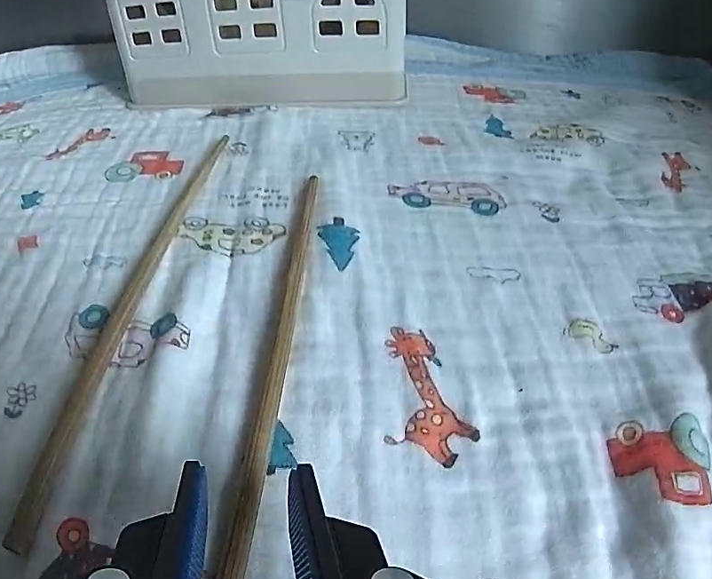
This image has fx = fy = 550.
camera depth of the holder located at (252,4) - 293 mm
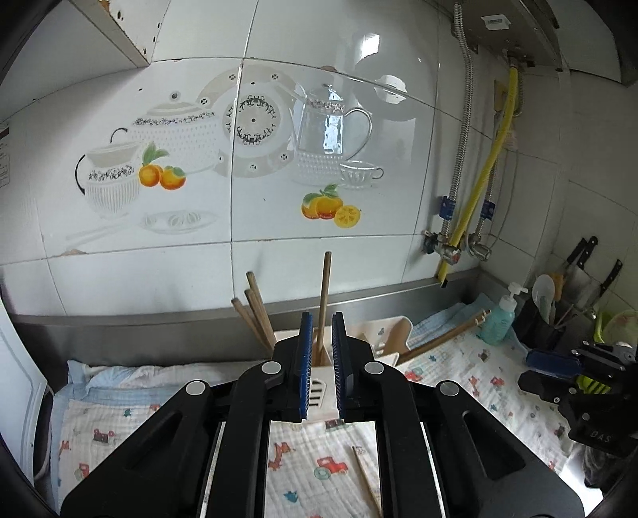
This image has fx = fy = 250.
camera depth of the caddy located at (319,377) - 255 mm
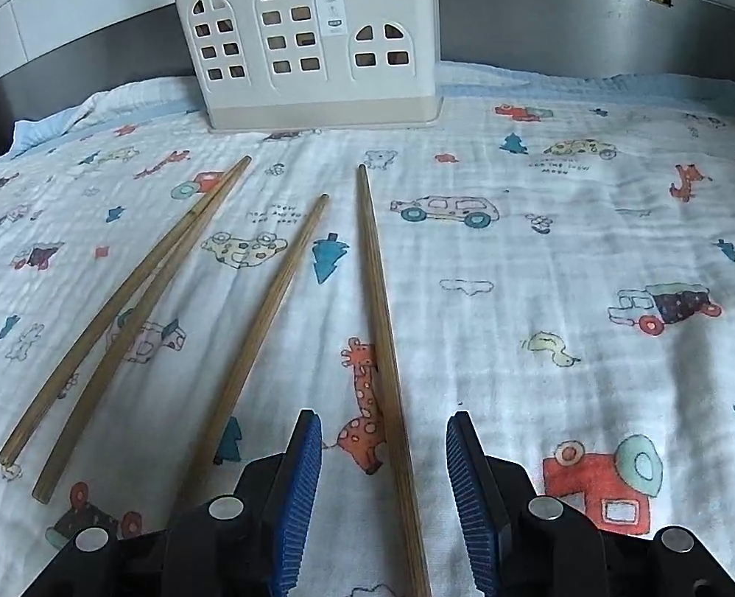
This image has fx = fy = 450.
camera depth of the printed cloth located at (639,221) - 209 mm
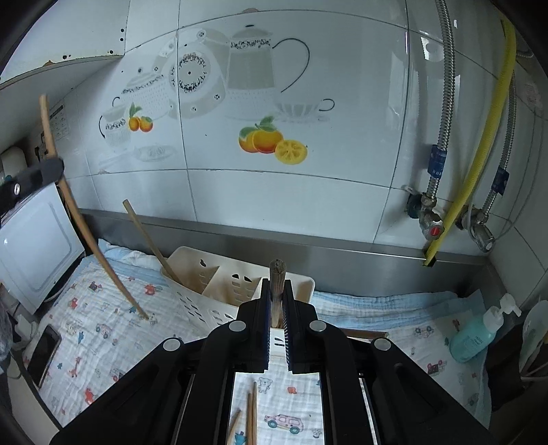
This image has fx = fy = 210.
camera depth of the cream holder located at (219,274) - 282 mm
